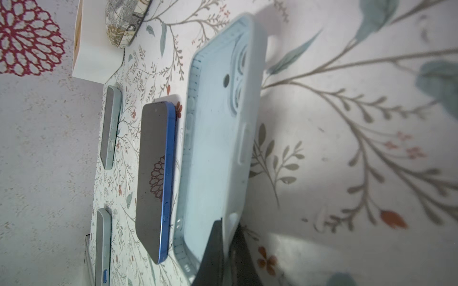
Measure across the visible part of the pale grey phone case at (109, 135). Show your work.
Actual size ≈ 14.8 cm
Endpoints: (105, 169), (115, 87)
Size in pixels = √((115 − 105)² + (169 − 87)²) = 83 px
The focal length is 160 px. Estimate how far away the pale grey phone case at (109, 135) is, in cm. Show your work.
Distance = focal length × actual size ÷ size in pixels = 160 × 14.8 ÷ 83 = 28.5 cm
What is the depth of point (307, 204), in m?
0.072
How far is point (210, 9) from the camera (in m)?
0.127
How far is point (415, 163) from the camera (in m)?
0.051
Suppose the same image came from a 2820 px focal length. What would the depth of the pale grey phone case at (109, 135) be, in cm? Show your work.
Distance = focal length × actual size ÷ size in pixels = 2820 × 14.8 ÷ 83 = 502.8 cm
